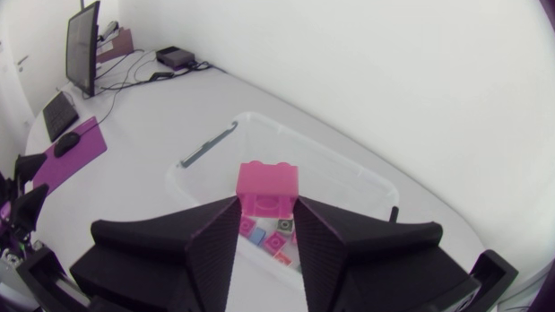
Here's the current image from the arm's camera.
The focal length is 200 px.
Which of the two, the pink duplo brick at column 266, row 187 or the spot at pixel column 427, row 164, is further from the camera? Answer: The spot at pixel column 427, row 164.
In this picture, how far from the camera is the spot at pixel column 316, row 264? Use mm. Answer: 66 mm.
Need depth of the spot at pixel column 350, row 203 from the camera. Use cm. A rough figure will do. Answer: 31 cm.
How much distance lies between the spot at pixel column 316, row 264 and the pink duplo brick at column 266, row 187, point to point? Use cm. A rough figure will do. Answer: 5 cm.
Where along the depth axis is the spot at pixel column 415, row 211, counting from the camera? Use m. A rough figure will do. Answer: 0.44 m.
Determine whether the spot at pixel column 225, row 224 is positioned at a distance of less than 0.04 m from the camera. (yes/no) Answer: No.
